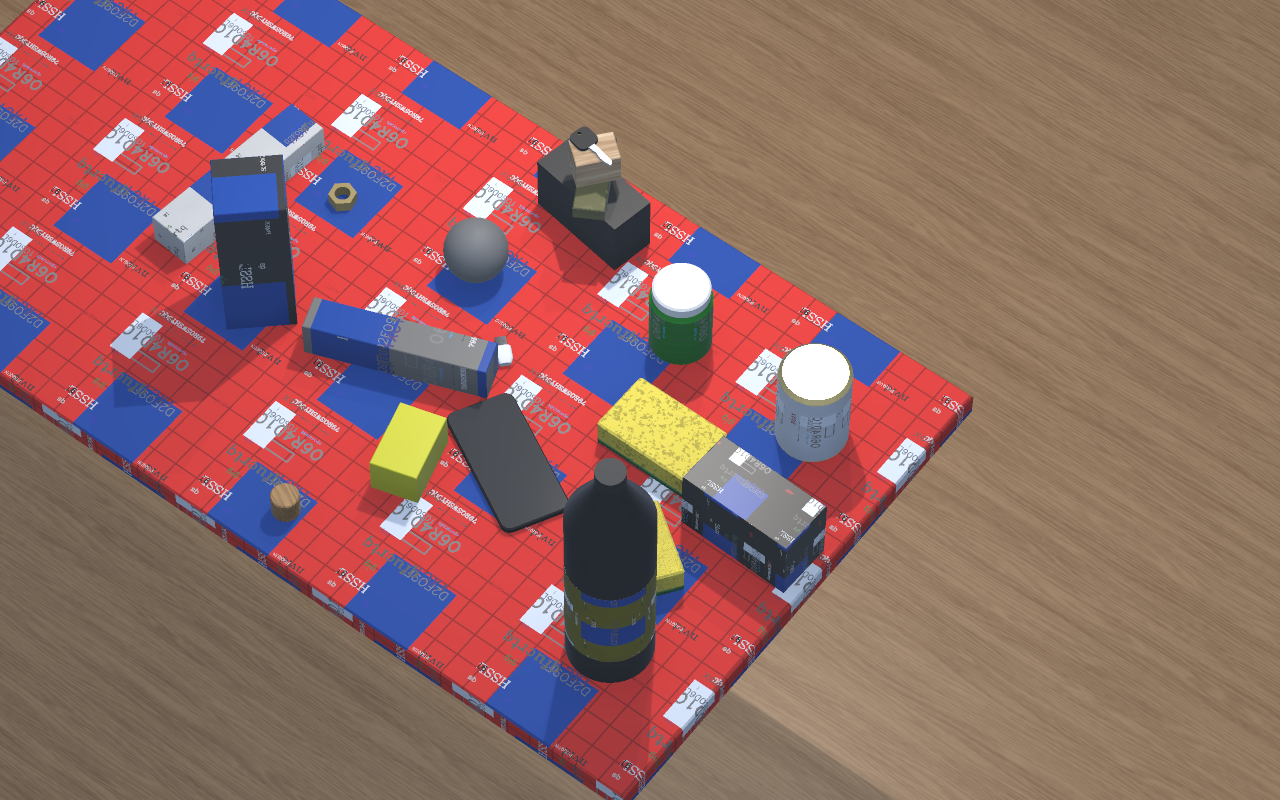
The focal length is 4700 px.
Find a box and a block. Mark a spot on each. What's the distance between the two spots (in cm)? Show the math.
Box: at (753, 514), depth ≈ 455.1 cm
Block: at (596, 235), depth ≈ 479.0 cm
Offset in the image plane ≈ 31.8 cm
Depth offset = 479.0 - 455.1 = 23.9 cm
Straight-line distance = sqrt(offset in the image plane^2 + depth offset^2) = sqrt(31.8^2 + 23.9^2) = 39.8 cm
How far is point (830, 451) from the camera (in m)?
4.669
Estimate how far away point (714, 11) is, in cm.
579.2
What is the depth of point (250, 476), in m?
4.668
